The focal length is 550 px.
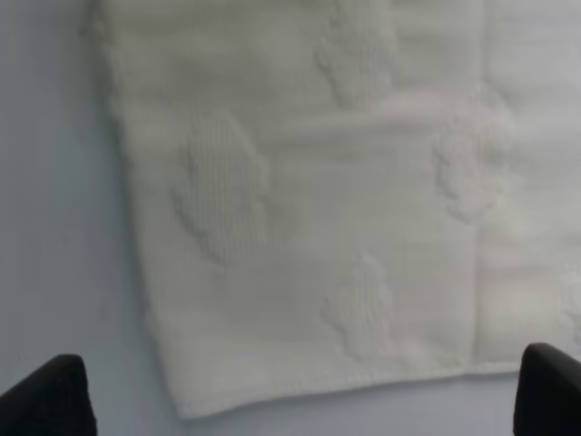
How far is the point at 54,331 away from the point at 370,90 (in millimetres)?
146

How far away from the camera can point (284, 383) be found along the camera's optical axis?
0.697 ft

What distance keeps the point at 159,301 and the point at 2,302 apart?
2.30 inches

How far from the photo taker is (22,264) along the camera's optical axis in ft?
0.666

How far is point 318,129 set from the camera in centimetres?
18.8

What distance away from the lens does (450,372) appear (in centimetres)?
22.0

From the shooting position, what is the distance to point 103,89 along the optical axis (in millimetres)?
184

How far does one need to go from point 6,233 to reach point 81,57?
6.9 centimetres

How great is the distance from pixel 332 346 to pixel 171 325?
0.062 metres

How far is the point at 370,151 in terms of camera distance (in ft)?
0.625

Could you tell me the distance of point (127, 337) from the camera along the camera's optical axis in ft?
0.694

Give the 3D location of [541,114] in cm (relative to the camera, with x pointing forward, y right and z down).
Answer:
(19.0, 8.5, -3.6)

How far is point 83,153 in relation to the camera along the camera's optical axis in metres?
0.191

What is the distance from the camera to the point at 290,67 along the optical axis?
0.182m

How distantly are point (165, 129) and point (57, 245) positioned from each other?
59 millimetres

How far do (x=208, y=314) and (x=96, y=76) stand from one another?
91 mm

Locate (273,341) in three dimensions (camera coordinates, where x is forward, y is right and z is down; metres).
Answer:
(0.209, -0.007, 0.046)

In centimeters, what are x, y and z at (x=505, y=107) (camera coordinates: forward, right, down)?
(18.9, 7.2, -3.8)
